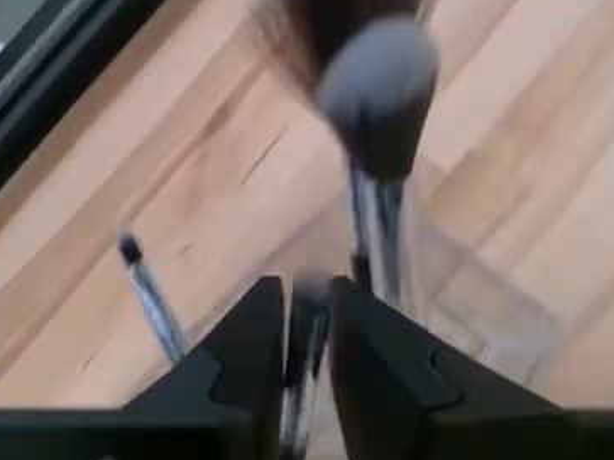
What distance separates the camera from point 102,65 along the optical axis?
0.814 feet

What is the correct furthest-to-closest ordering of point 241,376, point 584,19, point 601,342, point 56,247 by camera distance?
point 56,247 > point 584,19 > point 601,342 > point 241,376

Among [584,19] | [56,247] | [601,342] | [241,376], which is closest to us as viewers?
[241,376]

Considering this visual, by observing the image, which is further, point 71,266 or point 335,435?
point 71,266

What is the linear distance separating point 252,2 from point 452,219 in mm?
131

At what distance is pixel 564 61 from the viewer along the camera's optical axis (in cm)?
20.9

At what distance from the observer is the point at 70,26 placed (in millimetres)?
236

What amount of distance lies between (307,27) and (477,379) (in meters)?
0.073

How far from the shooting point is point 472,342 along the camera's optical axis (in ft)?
0.635

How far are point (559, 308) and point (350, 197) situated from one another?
80mm

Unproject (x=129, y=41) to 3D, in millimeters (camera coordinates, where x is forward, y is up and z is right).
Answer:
(251, 90, -85)

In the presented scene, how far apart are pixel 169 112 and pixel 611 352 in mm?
190

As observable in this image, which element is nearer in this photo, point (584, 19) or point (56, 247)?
point (584, 19)

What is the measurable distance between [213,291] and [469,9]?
151 mm

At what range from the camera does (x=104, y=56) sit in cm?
24.6

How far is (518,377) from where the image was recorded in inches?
7.42

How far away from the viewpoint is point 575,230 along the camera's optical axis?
0.195 m

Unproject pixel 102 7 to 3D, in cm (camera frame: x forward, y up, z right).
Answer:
(23.8, 10.2, -9.3)

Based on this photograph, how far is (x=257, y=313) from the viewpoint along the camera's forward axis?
0.087 meters

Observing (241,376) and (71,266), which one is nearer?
(241,376)

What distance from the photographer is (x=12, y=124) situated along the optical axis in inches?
9.20

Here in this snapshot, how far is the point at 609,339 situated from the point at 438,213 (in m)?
0.067

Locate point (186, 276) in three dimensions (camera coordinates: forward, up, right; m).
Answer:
(0.218, -0.019, -0.049)
